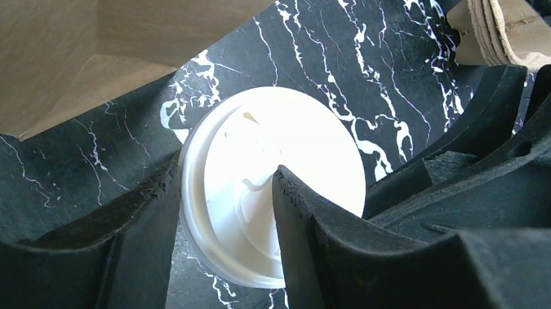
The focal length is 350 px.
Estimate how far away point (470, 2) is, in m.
0.333
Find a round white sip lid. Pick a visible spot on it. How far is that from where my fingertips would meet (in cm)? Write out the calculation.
Where the fingertips would meet: at (225, 171), depth ≈ 14.9 cm
Round white sip lid: at (269, 128), depth ≈ 15.2 cm
Ahead = object depth − fingertip depth = 15.2 − 14.9 = 0.3 cm
Right of the fingertips ≈ 1.9 cm
Down from the fingertips ≈ -1.8 cm
Straight-line distance = √(ahead² + right² + down²) = √(0.3² + 1.9² + (-1.8)²) = 2.6 cm
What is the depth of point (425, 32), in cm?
36.7
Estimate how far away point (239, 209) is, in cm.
13.8
